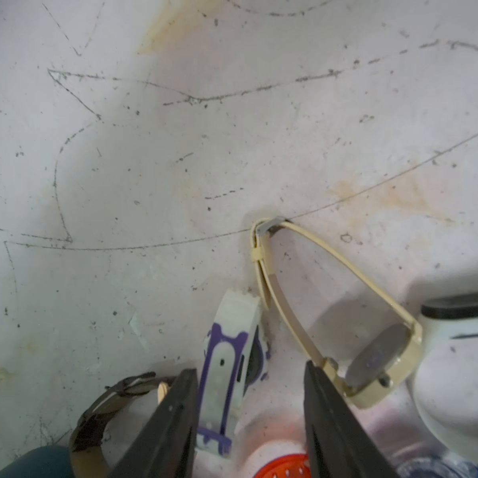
**Question:** Judging sizes from this photo as if everything were the same distance away, would you underestimate or overestimate the size of the brown-strap watch at x=106, y=405 relative to the beige thin-strap watch at x=382, y=365?
**Answer:** Underestimate.

**Question:** Is it wrong to say the brown-strap watch at x=106, y=405 isn't to the left of the beige thin-strap watch at x=382, y=365?
**Answer:** Yes.

**Question:** With x increasing to the right across the image, is the x-coordinate of the brown-strap watch at x=106, y=405 less than that of the beige thin-strap watch at x=382, y=365?
**Answer:** Yes.

